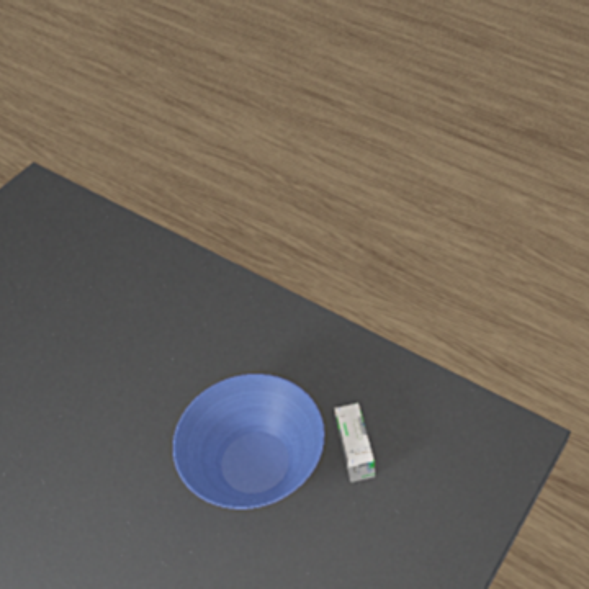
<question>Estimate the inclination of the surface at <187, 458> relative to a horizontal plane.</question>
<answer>55 degrees.</answer>
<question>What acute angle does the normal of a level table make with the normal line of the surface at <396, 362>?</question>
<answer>0 degrees.</answer>
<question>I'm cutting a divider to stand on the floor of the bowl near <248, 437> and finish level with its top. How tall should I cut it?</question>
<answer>2 inches.</answer>
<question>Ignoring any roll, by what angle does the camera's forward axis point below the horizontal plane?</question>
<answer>51 degrees.</answer>
